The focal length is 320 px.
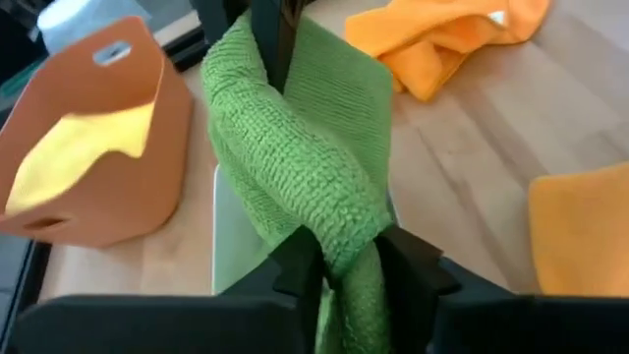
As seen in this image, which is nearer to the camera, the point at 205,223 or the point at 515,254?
the point at 515,254

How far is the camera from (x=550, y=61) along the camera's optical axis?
0.304 meters

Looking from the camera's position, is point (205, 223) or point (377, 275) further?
point (205, 223)

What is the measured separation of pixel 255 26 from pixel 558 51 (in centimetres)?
32.9

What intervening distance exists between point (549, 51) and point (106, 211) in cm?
46.8

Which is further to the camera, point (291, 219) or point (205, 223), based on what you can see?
point (205, 223)

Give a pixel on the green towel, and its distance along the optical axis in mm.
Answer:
(346, 258), 85 mm

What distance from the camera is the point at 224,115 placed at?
10.9 centimetres

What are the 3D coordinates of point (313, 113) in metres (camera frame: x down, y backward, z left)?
(-0.028, -0.133, 0.002)

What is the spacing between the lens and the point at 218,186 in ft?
0.875

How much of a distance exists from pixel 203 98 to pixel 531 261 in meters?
0.456

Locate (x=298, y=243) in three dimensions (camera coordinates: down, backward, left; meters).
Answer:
(0.016, -0.082, 0.005)

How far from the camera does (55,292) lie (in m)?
0.393

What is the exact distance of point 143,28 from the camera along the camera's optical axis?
0.418 meters

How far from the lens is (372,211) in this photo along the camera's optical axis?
0.292 feet

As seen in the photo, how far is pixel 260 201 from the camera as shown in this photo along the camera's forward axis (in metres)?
0.114

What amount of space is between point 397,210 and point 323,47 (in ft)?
0.597

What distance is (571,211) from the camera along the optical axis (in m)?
0.204
